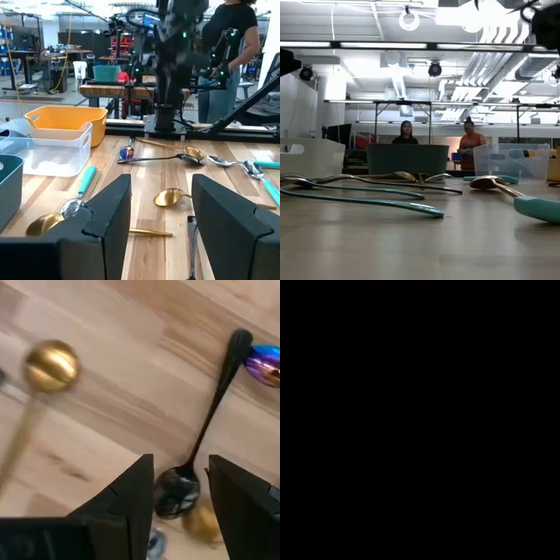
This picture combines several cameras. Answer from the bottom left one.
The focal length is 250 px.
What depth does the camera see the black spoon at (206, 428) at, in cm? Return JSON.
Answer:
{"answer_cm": 24.1}
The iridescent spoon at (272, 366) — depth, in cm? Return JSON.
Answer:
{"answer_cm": 21.3}
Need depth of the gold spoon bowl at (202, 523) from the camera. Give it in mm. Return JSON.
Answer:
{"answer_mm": 247}
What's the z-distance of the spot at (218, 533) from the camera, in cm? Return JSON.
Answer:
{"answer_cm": 24.5}
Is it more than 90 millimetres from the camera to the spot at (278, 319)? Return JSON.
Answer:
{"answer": true}
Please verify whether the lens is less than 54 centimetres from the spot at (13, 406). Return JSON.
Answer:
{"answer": true}
